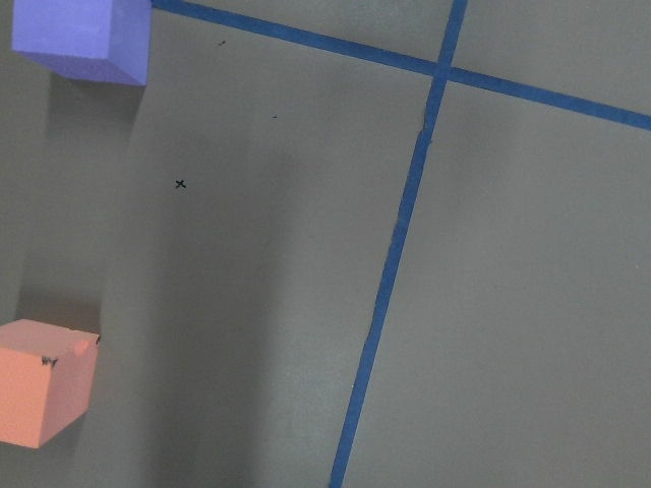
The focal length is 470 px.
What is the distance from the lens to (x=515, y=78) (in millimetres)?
339

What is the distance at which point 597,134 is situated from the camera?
13.44 inches

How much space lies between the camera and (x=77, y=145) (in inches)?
13.43

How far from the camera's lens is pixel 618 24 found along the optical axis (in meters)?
0.337

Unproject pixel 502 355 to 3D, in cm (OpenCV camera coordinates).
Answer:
(13.2, 8.4, 35.1)

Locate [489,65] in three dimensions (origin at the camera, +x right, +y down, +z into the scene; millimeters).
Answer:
(117, -127, 338)

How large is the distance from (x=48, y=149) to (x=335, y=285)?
231 mm

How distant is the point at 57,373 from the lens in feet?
0.978

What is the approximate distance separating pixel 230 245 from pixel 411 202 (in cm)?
13.6

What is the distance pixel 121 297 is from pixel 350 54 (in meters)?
0.244

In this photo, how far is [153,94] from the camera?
339mm

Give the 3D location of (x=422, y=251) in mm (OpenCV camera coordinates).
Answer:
(71, 7, 346)

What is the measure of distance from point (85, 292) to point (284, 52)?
0.228 m

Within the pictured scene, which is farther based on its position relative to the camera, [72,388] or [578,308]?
[578,308]

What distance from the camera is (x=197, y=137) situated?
34.1cm

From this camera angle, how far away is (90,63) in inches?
11.47

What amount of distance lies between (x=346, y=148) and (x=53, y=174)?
8.44 inches

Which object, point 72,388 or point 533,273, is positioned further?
point 533,273

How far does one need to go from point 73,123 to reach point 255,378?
229 millimetres

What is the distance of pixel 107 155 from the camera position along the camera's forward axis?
0.342 m
